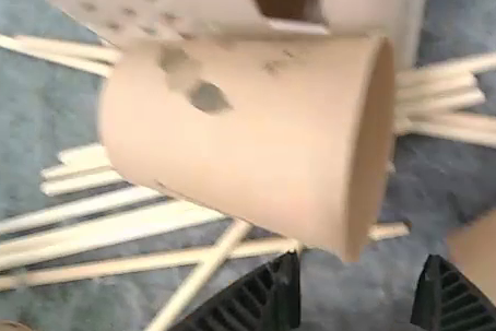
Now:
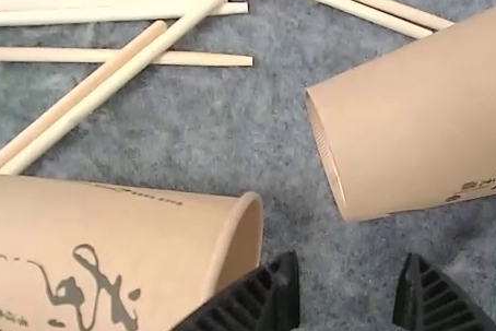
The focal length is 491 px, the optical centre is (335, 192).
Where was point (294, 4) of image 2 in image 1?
[440, 150]
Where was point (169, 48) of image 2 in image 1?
hidden
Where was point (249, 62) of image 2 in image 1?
[405, 232]
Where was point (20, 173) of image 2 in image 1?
out of view
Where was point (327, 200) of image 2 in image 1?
out of view
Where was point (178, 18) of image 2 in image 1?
hidden
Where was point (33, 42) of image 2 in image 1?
[199, 241]
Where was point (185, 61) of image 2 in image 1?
hidden
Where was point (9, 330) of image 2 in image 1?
out of view
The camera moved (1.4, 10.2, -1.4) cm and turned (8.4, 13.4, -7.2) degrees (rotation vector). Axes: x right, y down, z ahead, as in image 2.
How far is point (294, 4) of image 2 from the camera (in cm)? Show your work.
Match in image 1: (440, 150)
Lens distortion: small
Corrected for the turn = (440, 150) rotated by (-8.4, -13.4, 7.2) degrees = (324, 228)
Parallax in y = 228 - 4 = 224 px
Pixels from centre = 228 - 192 = 36 px
Depth = (focal length * move down - pixels from centre * move ahead) / parallax = (491 * 10.2 - 36 * (-1.4)) / 224 = (5008.2 - (-50.4)) / 224 = 5058.6 / 224 = 22.6 cm
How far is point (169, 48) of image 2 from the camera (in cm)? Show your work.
Match in image 1: hidden, so can't triangulate
Estimated depth: about 21.3 cm
